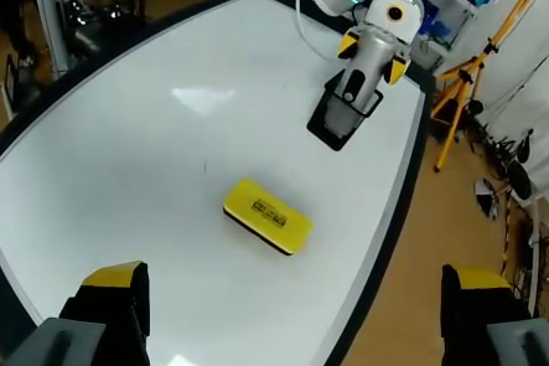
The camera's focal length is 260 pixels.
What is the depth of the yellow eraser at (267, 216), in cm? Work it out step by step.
Actual span: about 11.2 cm
Endpoints: (229, 191), (305, 242)
Span in the image = sqrt((305 - 229)^2 + (242 - 191)^2) = 92 px
Depth = focal length * actual span / span in the image = 260 * 11.2 / 92 = 31.7 cm
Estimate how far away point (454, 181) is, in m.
1.669
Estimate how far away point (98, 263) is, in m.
0.233
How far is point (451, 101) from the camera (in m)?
1.783
